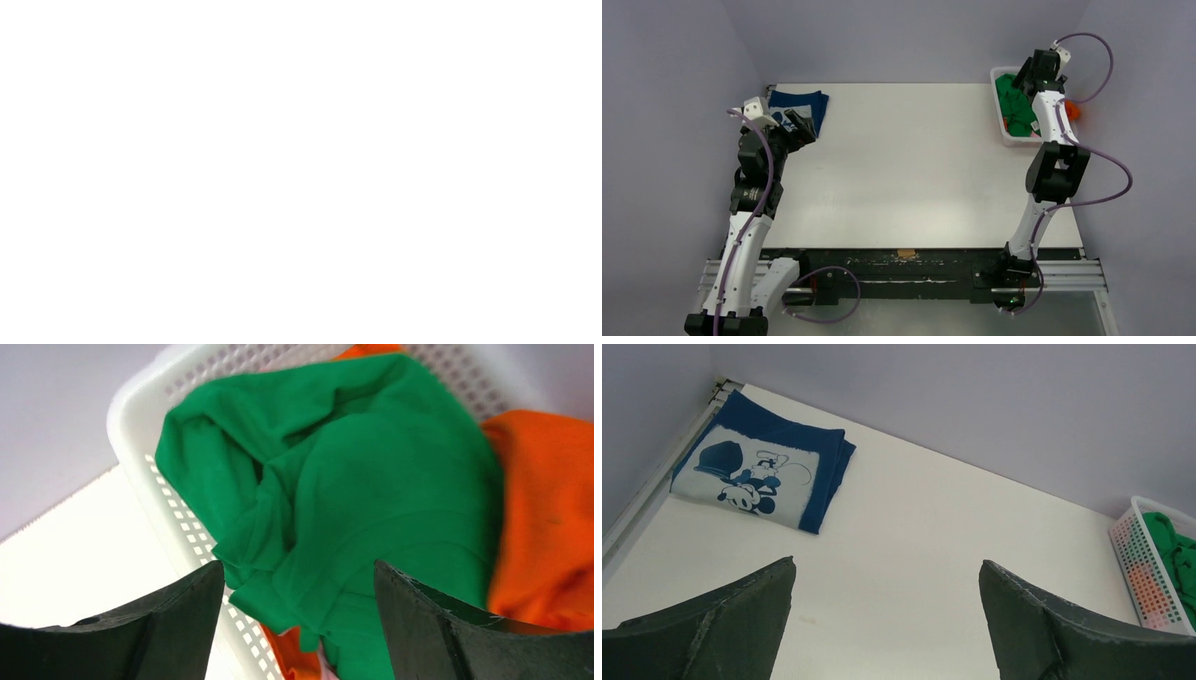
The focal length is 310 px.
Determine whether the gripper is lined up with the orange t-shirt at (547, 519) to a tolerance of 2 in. no
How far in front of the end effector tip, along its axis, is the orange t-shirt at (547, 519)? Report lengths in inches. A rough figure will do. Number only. 1
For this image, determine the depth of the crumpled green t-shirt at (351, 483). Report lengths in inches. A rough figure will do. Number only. 8
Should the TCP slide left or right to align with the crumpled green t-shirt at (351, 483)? right
